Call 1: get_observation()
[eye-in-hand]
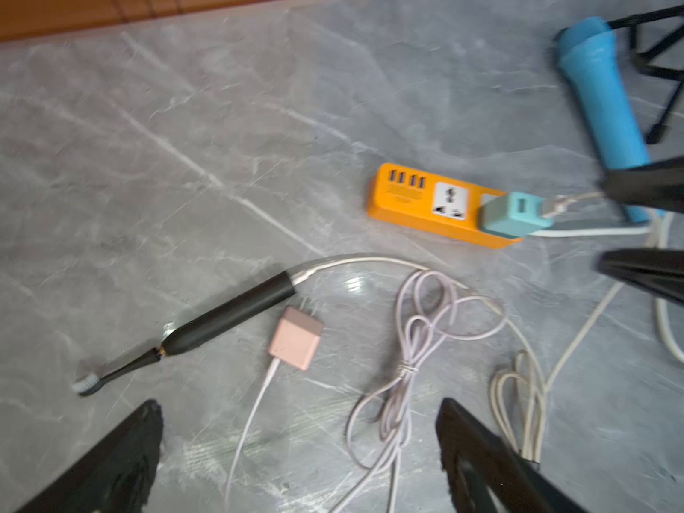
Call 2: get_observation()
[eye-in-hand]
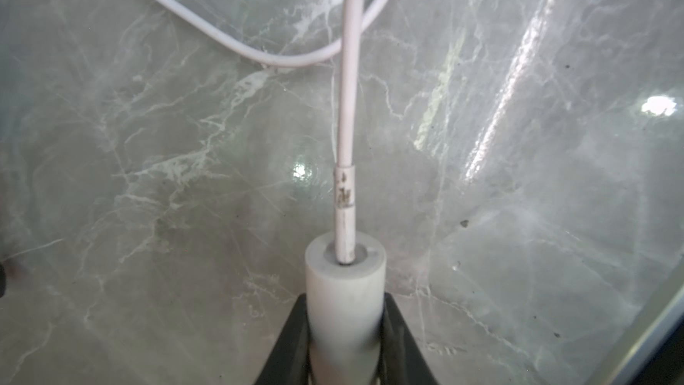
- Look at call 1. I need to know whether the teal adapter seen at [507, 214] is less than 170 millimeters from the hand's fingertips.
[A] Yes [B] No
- [B] No
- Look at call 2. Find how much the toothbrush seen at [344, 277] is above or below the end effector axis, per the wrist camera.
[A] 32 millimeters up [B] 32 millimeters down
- [A] 32 millimeters up
